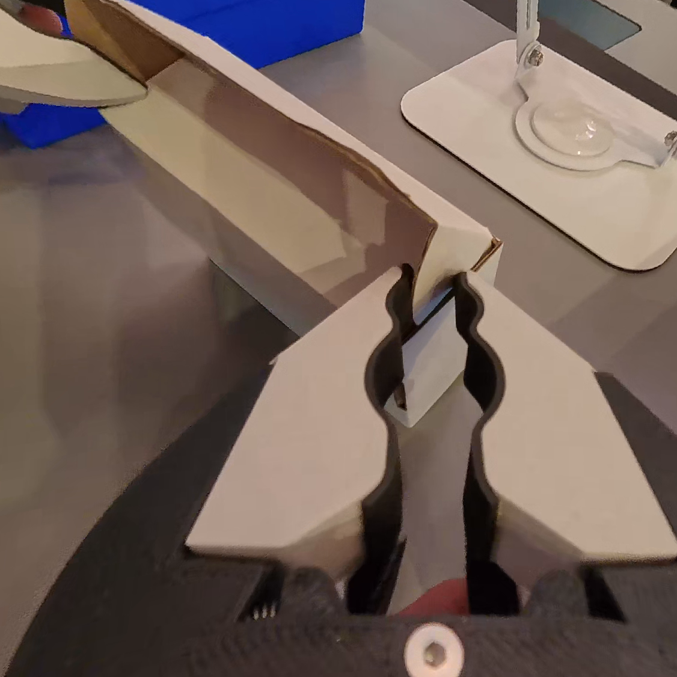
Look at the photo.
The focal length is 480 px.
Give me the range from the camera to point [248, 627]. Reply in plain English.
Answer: That's 2.2in.
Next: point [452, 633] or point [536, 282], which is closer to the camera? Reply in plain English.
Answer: Point [452, 633] is nearer.
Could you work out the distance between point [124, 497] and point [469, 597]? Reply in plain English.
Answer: About 6.6in, straight-line.
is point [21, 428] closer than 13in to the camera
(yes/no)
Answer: Yes.
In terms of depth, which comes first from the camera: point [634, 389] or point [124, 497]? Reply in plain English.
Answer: That would be point [124, 497].
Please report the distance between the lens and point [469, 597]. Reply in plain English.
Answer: The camera is 7.7in from point [469, 597].
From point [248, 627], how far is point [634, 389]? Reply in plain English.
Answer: 9.7in or so.
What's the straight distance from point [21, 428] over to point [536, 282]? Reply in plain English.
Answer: Close to 10.6in.
